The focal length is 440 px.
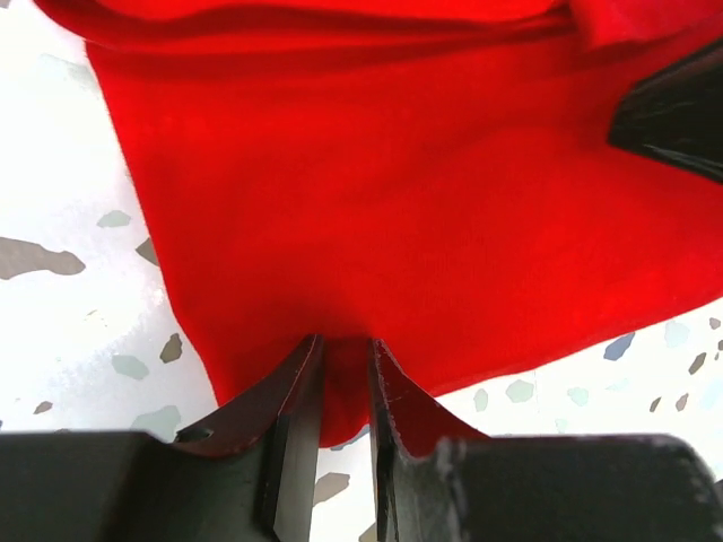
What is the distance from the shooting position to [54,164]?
0.118 metres

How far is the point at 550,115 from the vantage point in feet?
0.489

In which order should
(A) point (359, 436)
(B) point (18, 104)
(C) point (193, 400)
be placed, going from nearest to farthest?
(B) point (18, 104), (C) point (193, 400), (A) point (359, 436)

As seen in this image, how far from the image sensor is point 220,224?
127 mm

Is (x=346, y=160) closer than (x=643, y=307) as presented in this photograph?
Yes

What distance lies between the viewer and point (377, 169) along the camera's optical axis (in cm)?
13.6

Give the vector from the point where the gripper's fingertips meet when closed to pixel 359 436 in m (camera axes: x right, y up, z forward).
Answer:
(0.005, -0.039, 0.024)

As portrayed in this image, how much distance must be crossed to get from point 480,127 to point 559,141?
33 millimetres

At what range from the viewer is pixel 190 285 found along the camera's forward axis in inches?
5.11

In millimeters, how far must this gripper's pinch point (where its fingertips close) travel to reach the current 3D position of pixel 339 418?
29

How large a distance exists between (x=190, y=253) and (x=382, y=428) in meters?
0.081

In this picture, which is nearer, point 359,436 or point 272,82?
point 272,82

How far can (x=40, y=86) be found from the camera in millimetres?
113

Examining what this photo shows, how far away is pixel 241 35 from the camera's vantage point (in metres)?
0.113

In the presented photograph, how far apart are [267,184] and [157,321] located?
56 mm

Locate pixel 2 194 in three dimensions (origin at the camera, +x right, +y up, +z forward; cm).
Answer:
(-9.8, 2.1, 11.6)

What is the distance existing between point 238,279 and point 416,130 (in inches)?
2.79

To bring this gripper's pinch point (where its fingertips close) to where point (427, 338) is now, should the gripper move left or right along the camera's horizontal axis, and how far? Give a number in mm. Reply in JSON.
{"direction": "right", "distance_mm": 29}

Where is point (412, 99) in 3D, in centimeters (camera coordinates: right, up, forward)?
(1.3, 5.3, 13.2)

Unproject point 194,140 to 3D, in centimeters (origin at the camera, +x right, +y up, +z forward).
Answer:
(-4.7, 3.6, 11.9)

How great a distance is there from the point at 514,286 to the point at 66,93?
153 mm

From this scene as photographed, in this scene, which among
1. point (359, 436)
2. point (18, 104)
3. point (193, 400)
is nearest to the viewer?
point (18, 104)

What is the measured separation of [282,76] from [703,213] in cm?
17.3

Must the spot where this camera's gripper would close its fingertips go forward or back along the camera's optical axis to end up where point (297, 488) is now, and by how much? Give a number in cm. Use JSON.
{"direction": "back", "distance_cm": 6.4}

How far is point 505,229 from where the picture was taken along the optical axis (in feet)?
0.513

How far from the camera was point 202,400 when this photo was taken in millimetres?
148

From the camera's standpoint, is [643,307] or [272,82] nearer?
[272,82]
